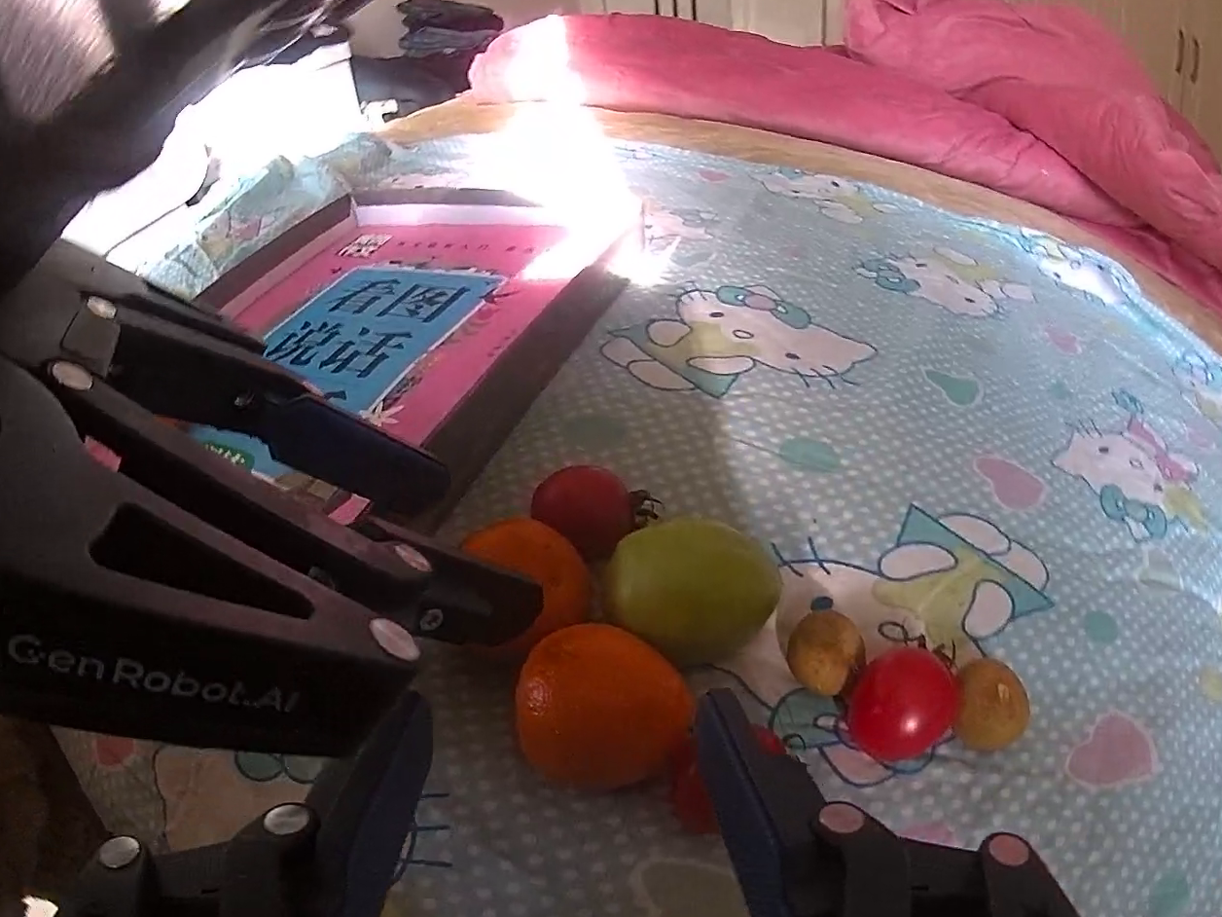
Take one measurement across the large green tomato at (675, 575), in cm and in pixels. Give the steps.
Real span ~ 4.4 cm
Opposite edges: (621, 540), (758, 630)
Apparent span = sqrt((758 - 621)**2 + (630 - 540)**2) = 164 px
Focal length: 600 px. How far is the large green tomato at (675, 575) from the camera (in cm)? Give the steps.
Distance from the camera = focal length * real span / apparent span = 600 * 4.4 / 164 = 16.1 cm
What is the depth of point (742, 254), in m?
0.315
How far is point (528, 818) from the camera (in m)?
0.139
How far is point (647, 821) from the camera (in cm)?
13.6
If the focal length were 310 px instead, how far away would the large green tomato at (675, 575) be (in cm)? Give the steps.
Distance from the camera = focal length * real span / apparent span = 310 * 4.4 / 164 = 8.3 cm
